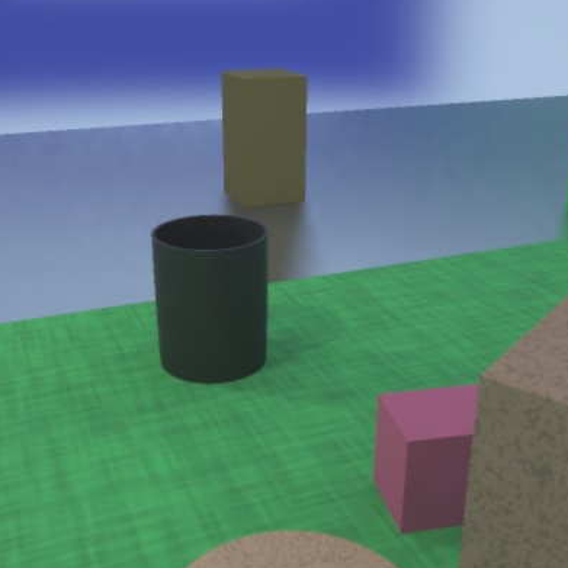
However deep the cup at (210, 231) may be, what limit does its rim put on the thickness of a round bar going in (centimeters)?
5 cm

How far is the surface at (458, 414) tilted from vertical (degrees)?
90 deg

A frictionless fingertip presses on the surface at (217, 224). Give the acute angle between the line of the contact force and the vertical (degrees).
90 deg

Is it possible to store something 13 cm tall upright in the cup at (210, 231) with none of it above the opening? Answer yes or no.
no

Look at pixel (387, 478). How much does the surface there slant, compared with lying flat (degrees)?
90 deg

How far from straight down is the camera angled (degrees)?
68 deg

